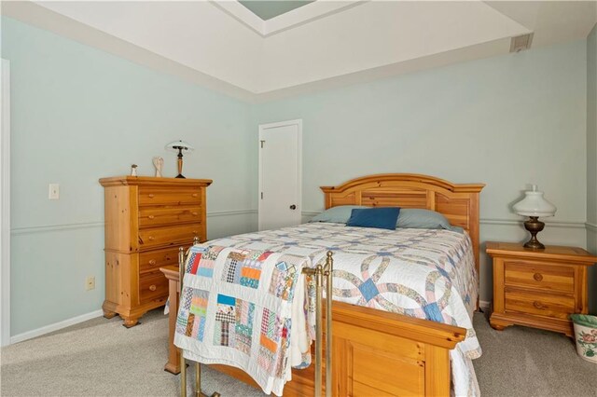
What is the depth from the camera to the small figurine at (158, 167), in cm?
335.4
